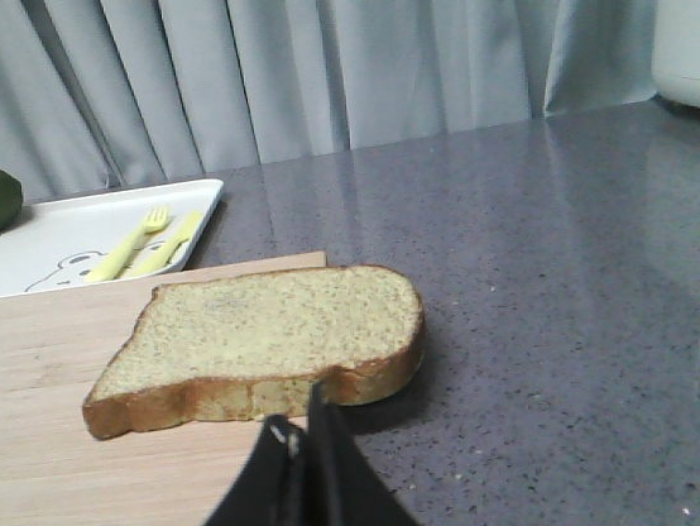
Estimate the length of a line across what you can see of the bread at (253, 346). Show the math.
Actual size: about 14.1 cm
Endpoints: (107, 364), (422, 327)
Apparent size = sqrt((422 - 107)^2 + (364 - 327)^2) = 317 px
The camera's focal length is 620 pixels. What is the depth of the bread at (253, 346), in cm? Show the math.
Depth = focal length * actual size / apparent size = 620 * 14.1 / 317 = 27.6 cm
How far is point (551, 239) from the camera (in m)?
0.408
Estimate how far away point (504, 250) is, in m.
0.405
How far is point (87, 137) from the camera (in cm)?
74.3
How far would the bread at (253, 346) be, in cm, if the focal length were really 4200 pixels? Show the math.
Depth = focal length * actual size / apparent size = 4200 * 14.1 / 317 = 186.8 cm
